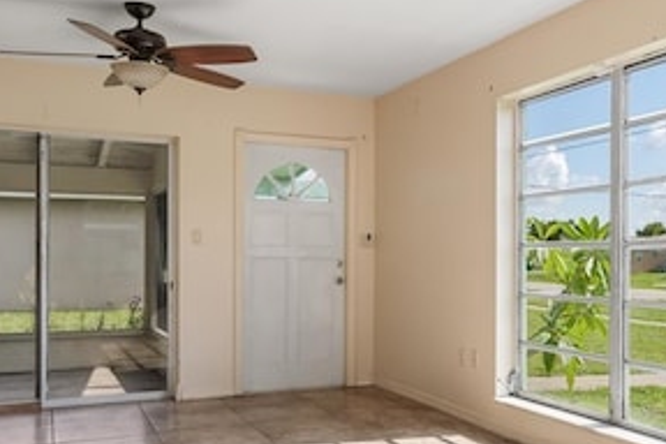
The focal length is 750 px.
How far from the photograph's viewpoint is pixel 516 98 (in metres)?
5.01

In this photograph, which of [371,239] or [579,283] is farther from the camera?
[371,239]

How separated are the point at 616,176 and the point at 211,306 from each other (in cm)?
361

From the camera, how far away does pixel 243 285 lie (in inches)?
257

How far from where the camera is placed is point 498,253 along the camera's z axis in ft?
16.4

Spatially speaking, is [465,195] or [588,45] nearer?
[588,45]

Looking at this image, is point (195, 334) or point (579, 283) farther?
point (195, 334)

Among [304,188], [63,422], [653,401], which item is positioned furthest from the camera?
[304,188]

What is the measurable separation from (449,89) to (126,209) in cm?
293

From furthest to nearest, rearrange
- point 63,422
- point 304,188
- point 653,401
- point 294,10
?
point 304,188 > point 63,422 > point 294,10 > point 653,401

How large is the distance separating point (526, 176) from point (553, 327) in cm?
104

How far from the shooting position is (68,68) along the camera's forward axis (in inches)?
240

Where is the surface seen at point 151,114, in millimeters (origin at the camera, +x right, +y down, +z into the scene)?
(-1436, -858, 6301)

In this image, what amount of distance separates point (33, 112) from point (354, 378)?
11.2ft

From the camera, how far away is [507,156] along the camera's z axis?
505cm

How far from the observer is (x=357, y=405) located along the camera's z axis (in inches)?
231

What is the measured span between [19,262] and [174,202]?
1.30 m

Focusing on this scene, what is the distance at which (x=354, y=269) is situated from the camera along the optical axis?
6.85 m

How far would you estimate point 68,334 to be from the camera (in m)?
6.38

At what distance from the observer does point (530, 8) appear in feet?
14.5

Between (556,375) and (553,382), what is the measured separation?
5 centimetres

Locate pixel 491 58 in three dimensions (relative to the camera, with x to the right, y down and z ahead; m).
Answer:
(1.11, -1.13, 5.15)

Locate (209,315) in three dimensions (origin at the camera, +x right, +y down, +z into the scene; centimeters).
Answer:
(-101, 79, 638)
